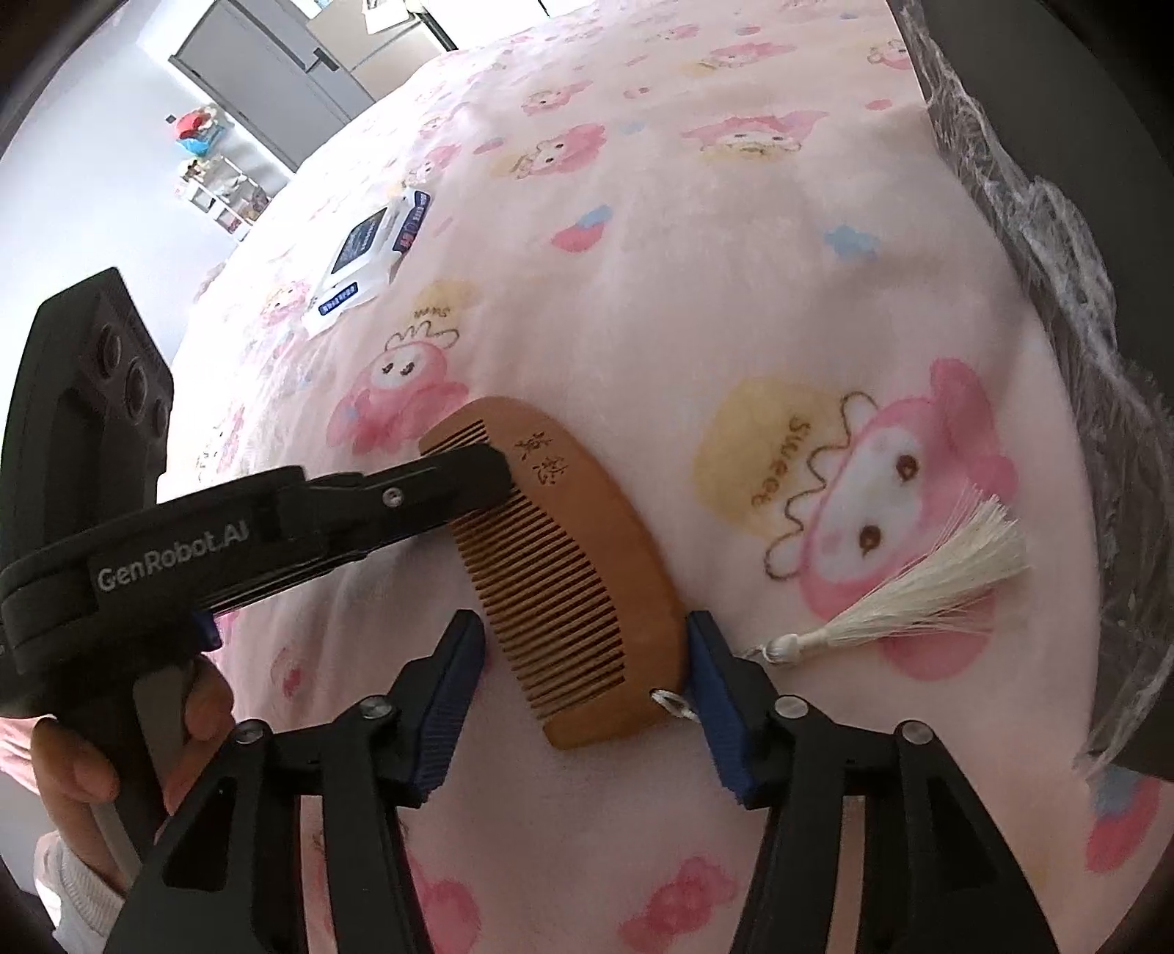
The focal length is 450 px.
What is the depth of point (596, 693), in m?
0.10
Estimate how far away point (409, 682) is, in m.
0.08
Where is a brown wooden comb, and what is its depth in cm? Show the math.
Position in the image: (566, 557)
Opposite edges: (479, 602), (645, 526)
Apparent size = sqrt((645 - 479)**2 + (602 - 526)**2) = 183 px
Actual size ~ 4.9 cm
Depth = focal length * actual size / apparent size = 450 * 4.9 / 183 = 12.0 cm
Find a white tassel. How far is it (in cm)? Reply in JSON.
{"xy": [916, 580], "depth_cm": 8.2}
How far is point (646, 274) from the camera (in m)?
0.15
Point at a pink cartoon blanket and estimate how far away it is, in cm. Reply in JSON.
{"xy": [734, 256], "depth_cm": 13.2}
